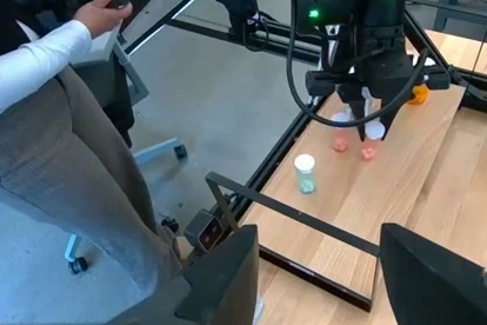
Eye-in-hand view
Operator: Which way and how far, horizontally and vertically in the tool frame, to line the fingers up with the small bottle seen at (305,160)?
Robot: Right by 0.007 m; down by 0.103 m
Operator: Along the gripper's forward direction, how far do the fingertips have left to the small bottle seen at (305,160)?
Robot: Around 0.383 m
